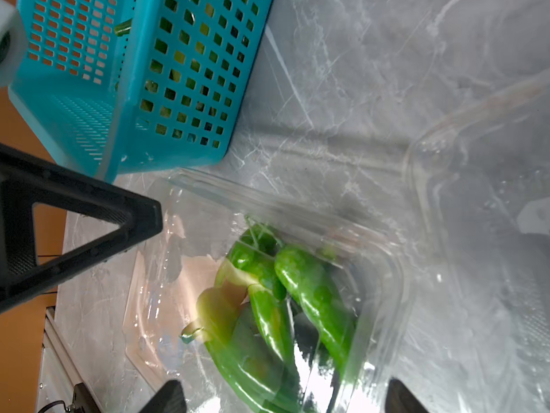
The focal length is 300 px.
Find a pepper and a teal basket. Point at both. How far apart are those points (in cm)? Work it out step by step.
Pepper: at (298, 279), depth ≈ 18.4 cm
Teal basket: at (127, 104), depth ≈ 16.7 cm
Offset in the image plane ≈ 13.5 cm
Depth offset = 18.4 − 16.7 = 1.7 cm
Straight-line distance = √(offset in the image plane² + depth offset²) = √(13.5² + 1.7²) = 13.6 cm
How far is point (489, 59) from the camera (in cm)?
14.4
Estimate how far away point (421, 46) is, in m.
0.16
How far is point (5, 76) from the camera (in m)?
0.15
